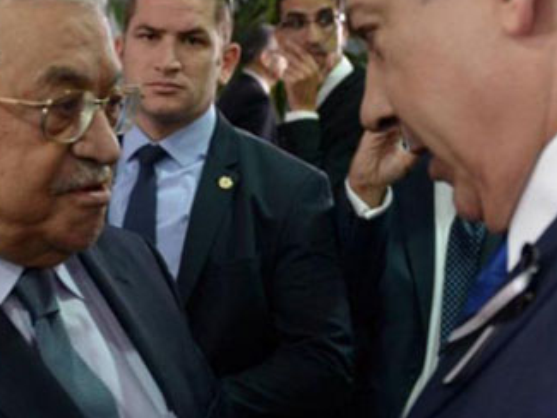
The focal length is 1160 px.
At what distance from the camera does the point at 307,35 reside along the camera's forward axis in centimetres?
345

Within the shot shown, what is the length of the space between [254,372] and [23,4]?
3.21 ft

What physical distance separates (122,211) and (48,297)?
92cm

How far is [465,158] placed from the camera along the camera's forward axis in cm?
107

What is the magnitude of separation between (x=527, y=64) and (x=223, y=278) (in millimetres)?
1250

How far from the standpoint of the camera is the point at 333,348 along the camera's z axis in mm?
2181

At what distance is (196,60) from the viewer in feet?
7.86

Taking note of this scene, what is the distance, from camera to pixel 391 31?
3.48 ft

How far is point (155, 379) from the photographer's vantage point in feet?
4.84

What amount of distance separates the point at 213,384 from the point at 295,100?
64.8 inches

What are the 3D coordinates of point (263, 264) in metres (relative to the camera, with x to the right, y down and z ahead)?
(-0.03, 0.11, 2.21)

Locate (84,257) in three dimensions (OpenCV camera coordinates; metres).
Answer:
(-0.26, 0.07, 1.56)

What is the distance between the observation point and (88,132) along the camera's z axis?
142 cm

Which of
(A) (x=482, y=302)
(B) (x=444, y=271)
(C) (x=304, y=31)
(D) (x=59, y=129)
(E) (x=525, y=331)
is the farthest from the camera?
(C) (x=304, y=31)

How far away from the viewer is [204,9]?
247cm

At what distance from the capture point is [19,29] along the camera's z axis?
135 cm

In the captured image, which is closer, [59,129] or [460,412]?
[460,412]

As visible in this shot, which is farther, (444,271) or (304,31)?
(304,31)

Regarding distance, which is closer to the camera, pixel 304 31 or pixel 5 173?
pixel 5 173

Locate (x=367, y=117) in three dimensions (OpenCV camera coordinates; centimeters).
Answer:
(10, -10, 127)

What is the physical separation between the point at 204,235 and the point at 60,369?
0.87 m

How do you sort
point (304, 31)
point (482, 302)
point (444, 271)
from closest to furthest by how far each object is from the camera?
point (482, 302)
point (444, 271)
point (304, 31)

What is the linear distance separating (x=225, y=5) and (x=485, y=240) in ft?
2.65
